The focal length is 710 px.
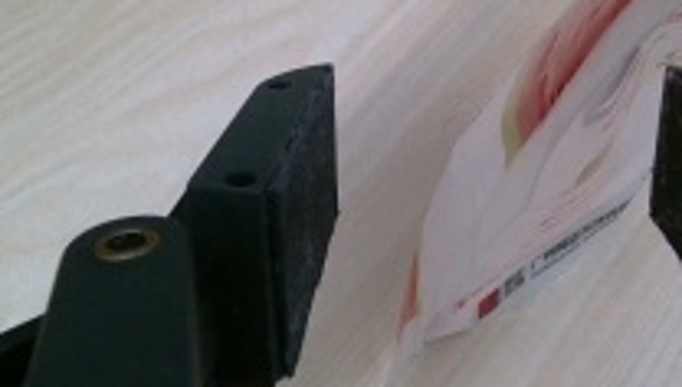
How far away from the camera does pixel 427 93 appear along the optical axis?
251 mm

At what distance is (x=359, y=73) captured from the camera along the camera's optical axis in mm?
253

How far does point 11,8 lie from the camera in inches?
10.08

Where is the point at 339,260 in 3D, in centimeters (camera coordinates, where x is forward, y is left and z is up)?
(22.5, 0.0, -2.0)

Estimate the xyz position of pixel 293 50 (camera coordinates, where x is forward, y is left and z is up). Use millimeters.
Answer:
(255, 16, 51)

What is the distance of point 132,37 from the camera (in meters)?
0.25

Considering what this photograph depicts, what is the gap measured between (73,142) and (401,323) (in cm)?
11.7

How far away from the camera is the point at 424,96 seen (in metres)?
0.25

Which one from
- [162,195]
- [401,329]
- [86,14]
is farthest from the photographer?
[86,14]

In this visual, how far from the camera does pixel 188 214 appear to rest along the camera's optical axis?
3.23 inches

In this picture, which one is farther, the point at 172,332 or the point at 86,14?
the point at 86,14

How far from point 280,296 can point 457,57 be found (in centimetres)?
19.1

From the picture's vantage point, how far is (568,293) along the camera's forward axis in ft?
0.73

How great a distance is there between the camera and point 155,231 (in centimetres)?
7.9

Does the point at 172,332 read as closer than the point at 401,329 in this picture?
Yes

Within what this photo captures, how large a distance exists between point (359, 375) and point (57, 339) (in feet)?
0.50

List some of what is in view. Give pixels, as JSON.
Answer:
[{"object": "red-and-white plastic pouch", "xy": [644, 44]}]

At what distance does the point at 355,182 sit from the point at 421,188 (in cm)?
2.2
